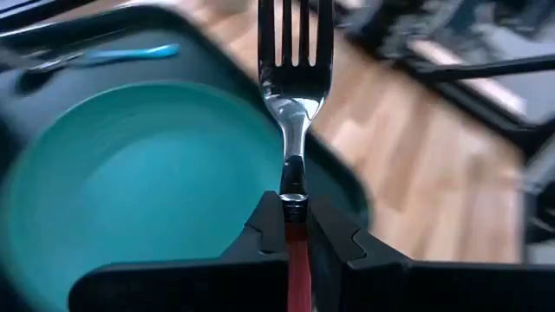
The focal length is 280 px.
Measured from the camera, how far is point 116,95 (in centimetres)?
29.4

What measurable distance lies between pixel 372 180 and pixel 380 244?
13.56 inches

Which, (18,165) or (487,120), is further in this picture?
(487,120)

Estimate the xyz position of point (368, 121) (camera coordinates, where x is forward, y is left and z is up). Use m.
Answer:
(0.454, -0.143, 0.059)

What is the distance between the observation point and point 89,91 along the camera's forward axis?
0.337 meters

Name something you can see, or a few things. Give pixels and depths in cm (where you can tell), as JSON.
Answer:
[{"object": "pink handle", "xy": [297, 230]}, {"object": "pink-handled fork", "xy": [295, 104], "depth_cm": 14.8}, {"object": "tines", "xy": [287, 39]}]

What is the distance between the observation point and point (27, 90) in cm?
31.5

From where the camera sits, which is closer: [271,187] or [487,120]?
[271,187]

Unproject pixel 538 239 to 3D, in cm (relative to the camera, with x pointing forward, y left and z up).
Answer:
(42.3, -39.4, -12.4)

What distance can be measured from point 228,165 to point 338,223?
0.261m

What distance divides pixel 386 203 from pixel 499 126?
0.332 meters

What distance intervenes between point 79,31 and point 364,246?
460mm

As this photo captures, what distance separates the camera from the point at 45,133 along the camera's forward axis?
0.260 m

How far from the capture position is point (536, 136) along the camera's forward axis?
1.653ft

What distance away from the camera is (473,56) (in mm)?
483

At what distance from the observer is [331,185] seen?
0.362 metres

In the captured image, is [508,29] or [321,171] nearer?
[321,171]

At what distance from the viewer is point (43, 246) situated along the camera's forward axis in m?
0.221
